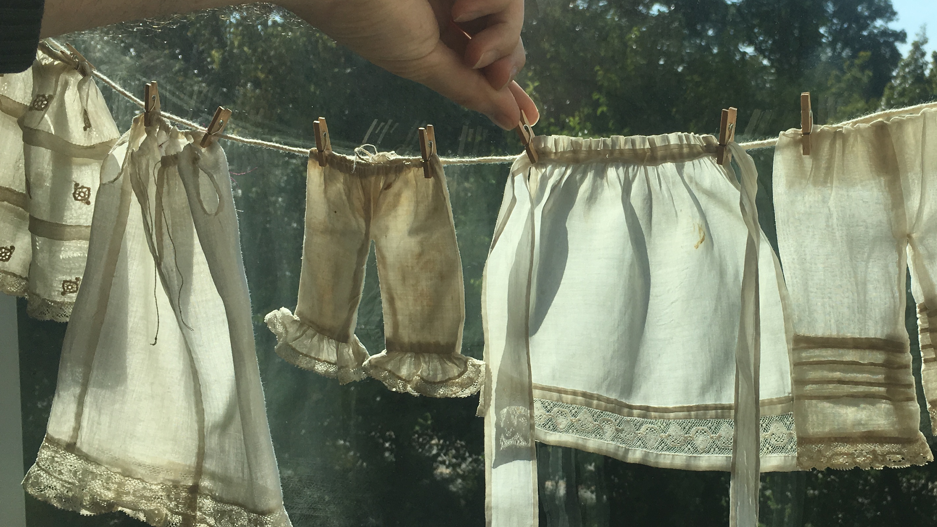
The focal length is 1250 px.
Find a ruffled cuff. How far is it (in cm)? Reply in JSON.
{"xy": [427, 373], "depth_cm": 64.1}
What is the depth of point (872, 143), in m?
0.543
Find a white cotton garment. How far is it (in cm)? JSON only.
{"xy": [167, 363], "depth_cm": 62.2}
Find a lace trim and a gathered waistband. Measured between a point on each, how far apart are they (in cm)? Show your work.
Lace trim: at (167, 510), depth ≈ 61.2 cm
Gathered waistband: at (626, 147), depth ≈ 57.8 cm
Difference across the image ≈ 28.3 cm
Depth difference = 61.2 - 57.8 = 3.4 cm
Distance = √(difference across the image² + depth difference²) = √(28.3² + 3.4²) = 28.5 cm
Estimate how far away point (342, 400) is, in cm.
74.3
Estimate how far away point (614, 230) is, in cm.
58.2
